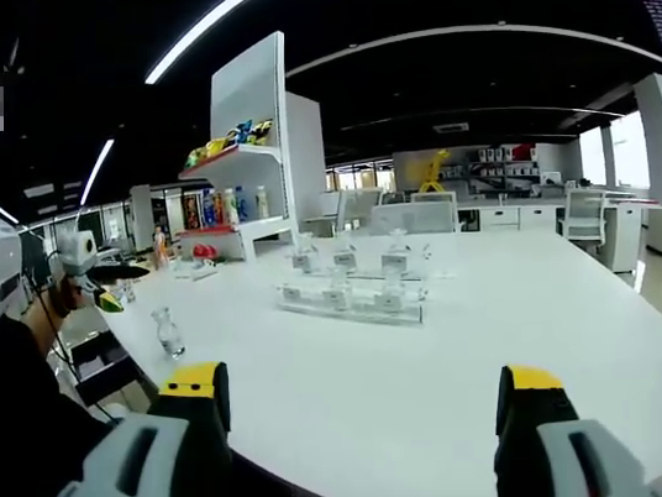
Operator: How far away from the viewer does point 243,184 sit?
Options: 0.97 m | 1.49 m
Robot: 1.49 m
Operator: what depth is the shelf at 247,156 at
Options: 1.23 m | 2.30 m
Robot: 1.23 m
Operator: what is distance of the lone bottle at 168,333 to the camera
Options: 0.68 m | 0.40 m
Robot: 0.40 m
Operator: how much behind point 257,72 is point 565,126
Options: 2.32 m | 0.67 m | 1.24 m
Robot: 2.32 m
